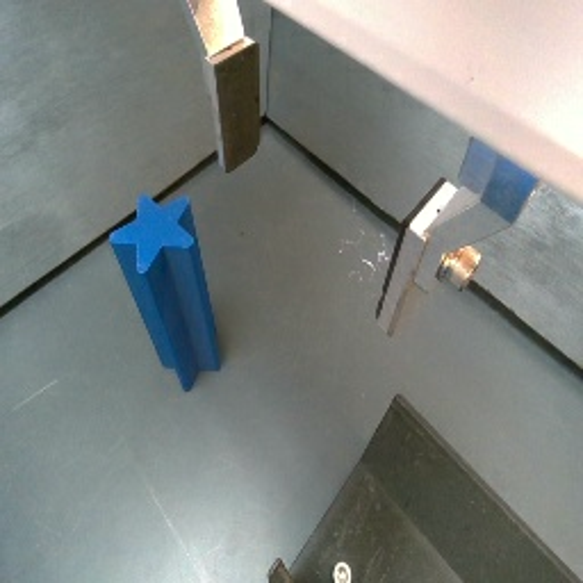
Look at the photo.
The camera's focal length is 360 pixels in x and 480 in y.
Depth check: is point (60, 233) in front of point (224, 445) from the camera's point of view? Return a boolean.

false

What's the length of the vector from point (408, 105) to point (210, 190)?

roughly 19.0 cm

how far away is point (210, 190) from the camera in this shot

roughly 34.5 cm

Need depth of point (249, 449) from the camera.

roughly 23.1 cm

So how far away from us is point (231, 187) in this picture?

roughly 34.7 cm

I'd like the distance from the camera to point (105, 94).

roughly 30.4 cm

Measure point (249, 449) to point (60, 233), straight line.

roughly 20.6 cm

